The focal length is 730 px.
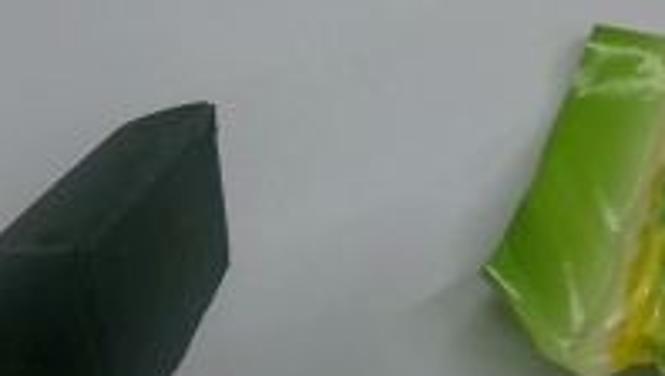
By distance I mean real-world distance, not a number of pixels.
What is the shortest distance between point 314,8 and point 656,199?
5.87 inches

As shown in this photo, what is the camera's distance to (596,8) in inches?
11.07

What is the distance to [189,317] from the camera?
0.096 metres

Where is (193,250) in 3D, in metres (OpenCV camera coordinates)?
(-0.017, 0.008, 0.097)

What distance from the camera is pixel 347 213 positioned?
22.8 cm

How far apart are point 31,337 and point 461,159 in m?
0.179

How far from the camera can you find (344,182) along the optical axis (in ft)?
0.770

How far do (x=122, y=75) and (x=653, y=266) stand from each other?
0.613 feet

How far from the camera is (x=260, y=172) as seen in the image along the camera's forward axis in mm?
238

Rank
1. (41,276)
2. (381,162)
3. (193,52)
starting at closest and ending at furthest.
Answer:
(41,276), (381,162), (193,52)

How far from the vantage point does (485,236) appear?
0.220 meters

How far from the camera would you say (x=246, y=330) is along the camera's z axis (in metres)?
0.207

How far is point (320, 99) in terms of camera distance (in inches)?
10.10

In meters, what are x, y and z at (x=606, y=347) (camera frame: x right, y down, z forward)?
(0.069, 0.040, 0.176)

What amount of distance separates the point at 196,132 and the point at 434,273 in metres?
0.129

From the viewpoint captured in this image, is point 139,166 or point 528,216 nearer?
point 139,166

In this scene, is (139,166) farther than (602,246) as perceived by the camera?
No
